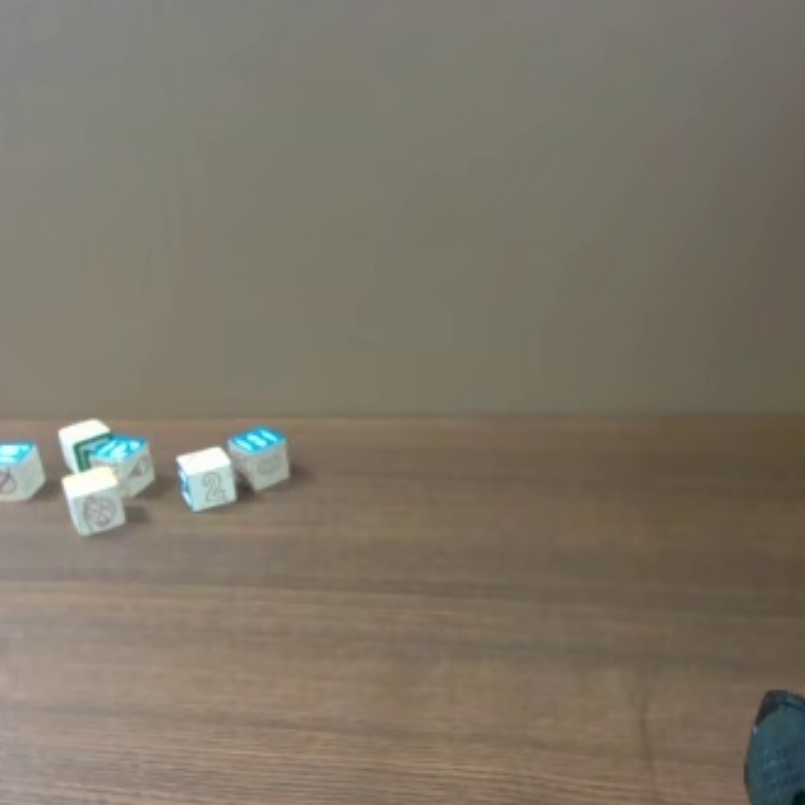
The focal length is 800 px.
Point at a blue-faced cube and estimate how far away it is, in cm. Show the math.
Position in the image: (121, 453)
Edge pixels: (108, 440), (151, 484)
Span in pixels = √((151 - 108)² + (484 - 440)²) = 62 px
Actual span ≈ 4.2 cm
Distance = focal length × actual span / span in pixels = 800 × 4.2 / 62 = 54.2 cm
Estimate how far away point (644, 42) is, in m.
0.505
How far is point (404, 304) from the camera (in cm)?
60.2
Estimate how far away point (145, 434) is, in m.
0.642
